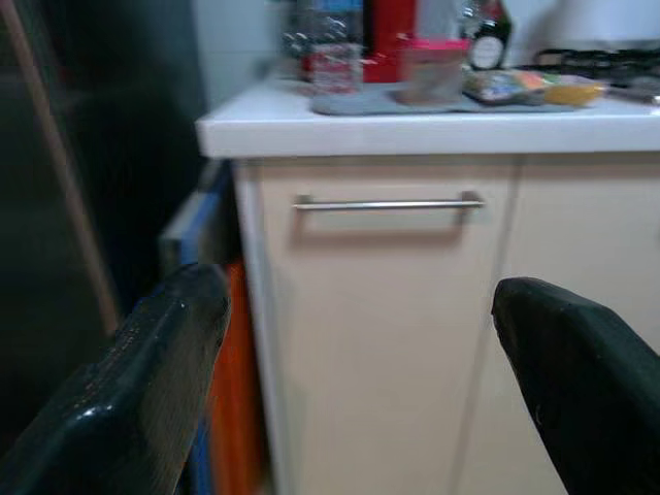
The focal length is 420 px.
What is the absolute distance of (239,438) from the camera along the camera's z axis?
0.64 meters

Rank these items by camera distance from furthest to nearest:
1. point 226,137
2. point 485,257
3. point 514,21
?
point 514,21
point 485,257
point 226,137

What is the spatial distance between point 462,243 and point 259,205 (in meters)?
0.24

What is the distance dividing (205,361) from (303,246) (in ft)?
1.33

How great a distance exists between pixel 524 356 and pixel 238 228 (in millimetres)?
465

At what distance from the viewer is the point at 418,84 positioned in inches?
17.74

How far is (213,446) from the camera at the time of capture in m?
0.58

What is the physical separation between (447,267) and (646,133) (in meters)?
0.25

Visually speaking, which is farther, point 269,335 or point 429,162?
point 269,335

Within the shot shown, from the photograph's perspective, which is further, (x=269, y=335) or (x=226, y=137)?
(x=269, y=335)

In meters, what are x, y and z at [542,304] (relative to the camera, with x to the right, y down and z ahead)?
(0.041, 0.011, 0.081)

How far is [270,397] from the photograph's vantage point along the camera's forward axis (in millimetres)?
623

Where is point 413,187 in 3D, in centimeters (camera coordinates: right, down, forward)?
(8.8, -6.7, 46.1)

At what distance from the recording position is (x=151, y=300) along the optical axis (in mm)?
76

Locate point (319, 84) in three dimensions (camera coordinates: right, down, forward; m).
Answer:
(-0.017, -0.210, 0.535)

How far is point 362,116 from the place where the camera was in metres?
0.42

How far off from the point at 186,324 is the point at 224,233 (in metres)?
0.42

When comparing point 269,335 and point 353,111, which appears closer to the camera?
point 353,111

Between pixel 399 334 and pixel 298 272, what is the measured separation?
0.563 feet

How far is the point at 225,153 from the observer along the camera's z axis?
1.369 ft

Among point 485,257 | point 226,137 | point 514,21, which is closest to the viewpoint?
point 226,137

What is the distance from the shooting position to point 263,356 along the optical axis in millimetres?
580

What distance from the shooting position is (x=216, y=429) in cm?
58.0
